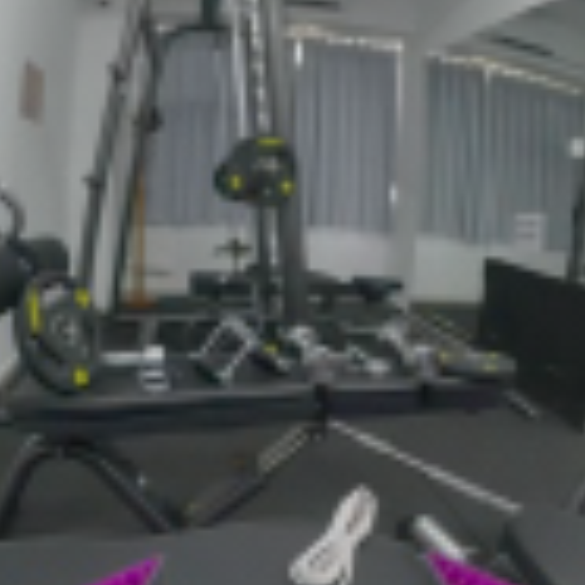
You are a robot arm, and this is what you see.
> distance camera the dark cabinet at pixel (544, 336)
a) 5.3 m
b) 2.8 m
b
> what is distance of the weight machine at pixel (210, 110) to the camera
a) 2.5 m
b) 4.6 m
b
> How far does the weight machine at pixel (210, 110) sit from the dark cabinet at pixel (544, 336)?
a) 3.3 m
b) 8.9 m
c) 5.4 m
d) 14.6 m
a
> How far is pixel (537, 47) from where the picture was taken?
a) 4.6 m
b) 2.5 m
c) 15.7 m
d) 8.5 m
a
> what depth is pixel (500, 399) at
a) 0.9 m
b) 1.2 m
b
> Measure the straight-line distance from pixel (537, 47) to pixel (393, 40).
a) 0.8 m
b) 0.2 m
c) 0.4 m
d) 1.4 m
d
> Find the distance between pixel (311, 204) and pixel (374, 342).
a) 3.7 m
b) 7.3 m
a
> What's the distance from my viewpoint to pixel (393, 40)?
a) 2.9 m
b) 4.7 m
b
